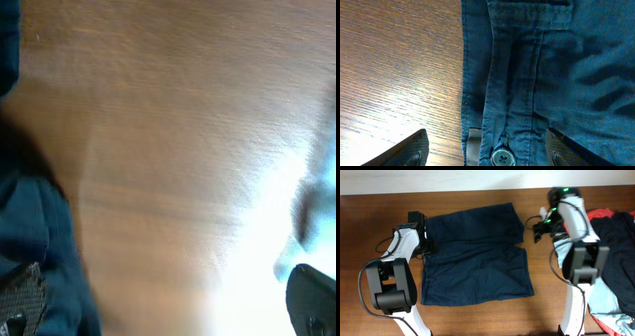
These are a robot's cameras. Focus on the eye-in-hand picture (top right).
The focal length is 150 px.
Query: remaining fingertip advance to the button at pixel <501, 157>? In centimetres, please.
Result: approx. 1 centimeter
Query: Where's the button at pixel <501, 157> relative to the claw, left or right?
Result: right
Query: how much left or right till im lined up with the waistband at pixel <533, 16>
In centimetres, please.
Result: right 3 centimeters
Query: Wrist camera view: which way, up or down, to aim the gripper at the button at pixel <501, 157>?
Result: down
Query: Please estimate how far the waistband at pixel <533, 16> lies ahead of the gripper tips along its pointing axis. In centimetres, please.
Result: approx. 3 centimeters
